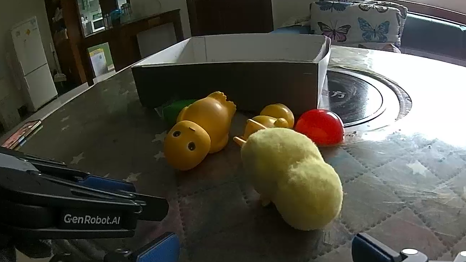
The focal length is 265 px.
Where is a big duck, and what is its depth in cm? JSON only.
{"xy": [201, 131], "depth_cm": 23.8}
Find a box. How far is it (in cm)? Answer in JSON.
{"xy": [229, 85], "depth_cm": 32.7}
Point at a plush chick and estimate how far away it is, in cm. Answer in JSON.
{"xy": [294, 180], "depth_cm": 16.8}
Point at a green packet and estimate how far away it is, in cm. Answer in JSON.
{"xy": [172, 108], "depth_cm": 31.4}
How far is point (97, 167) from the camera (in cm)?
28.1
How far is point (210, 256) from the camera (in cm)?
18.1
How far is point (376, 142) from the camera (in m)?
0.28
